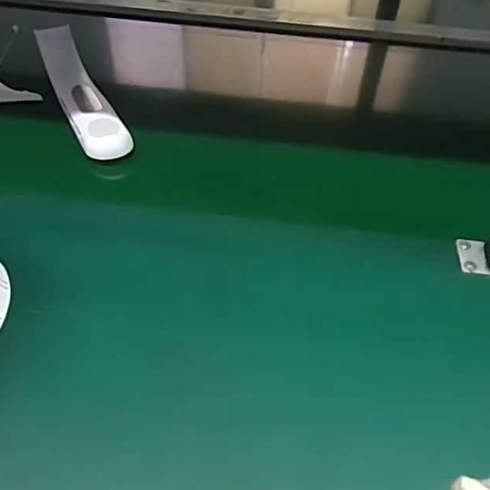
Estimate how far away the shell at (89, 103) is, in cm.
56.5
